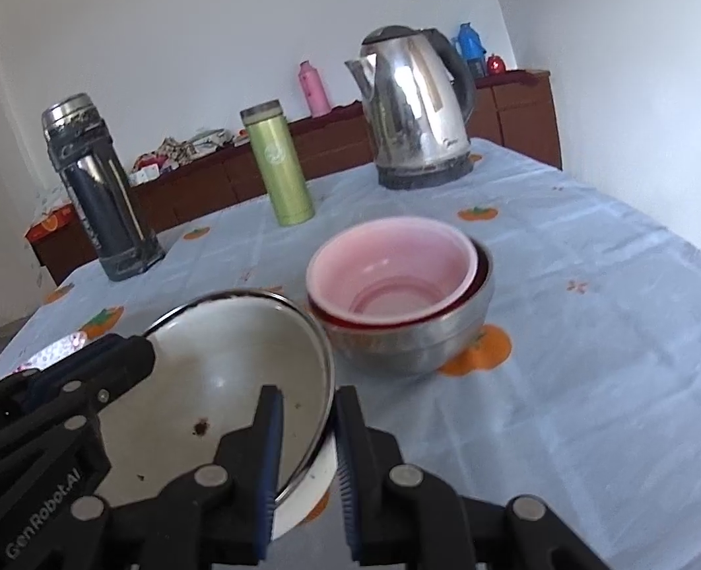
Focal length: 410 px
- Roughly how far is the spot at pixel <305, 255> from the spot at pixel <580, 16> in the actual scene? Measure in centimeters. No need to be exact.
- 203 cm
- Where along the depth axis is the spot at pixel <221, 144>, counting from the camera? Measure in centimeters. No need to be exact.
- 231 cm
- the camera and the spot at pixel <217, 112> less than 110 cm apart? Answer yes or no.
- no
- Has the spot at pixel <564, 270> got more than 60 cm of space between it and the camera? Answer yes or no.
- no
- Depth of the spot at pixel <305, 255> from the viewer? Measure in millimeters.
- 484 mm
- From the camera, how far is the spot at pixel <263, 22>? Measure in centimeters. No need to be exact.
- 212 cm
